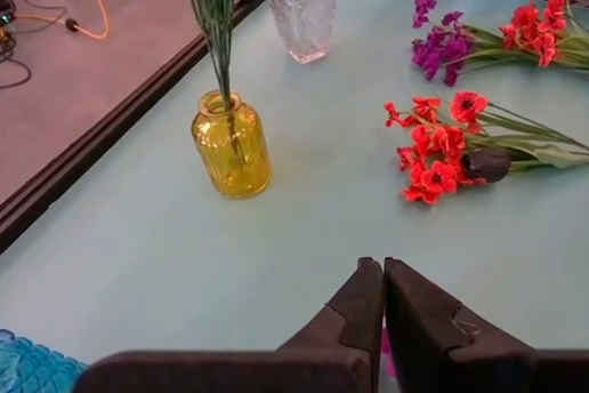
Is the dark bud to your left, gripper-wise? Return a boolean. false
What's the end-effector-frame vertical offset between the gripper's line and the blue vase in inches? 3.2 in down
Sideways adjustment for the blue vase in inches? 6.6 in to the left
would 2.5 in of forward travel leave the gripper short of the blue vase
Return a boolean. false
